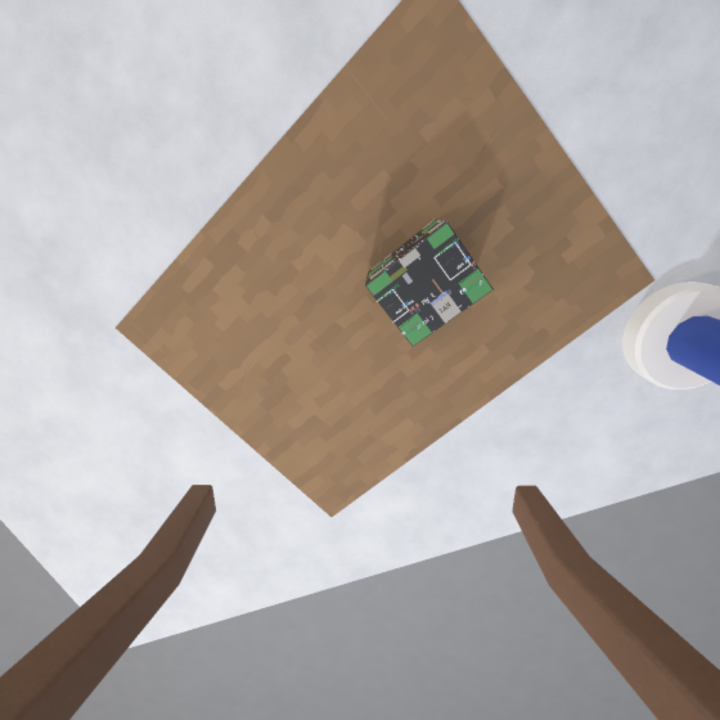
- What is the Euclidean distance between the box seen at <427, 282> and the spot at <406, 30>? Say it as you would aloud.
- eighteen centimetres
- Distance of the spot at <406, 30> from camera < 10 centimetres?
- nope
- Does the camera see the spot at <651, 509> from a shorter distance than the box seen at <427, 282>?
- nope
- Given 60 centimetres, is the spot at <647, 251> nearer the camera than that?
- yep
- Please report the distance between the lens and the spot at <508, 175>. Say it as you would aloud.
- thirty-one centimetres
- I'm wondering how far the spot at <651, 509> is from the spot at <405, 529>. Say it as you would aloud.
- one hundred thirty centimetres
- Estimate depth: the spot at <405, 529>. Say it as you would aloud.
- forty-four centimetres
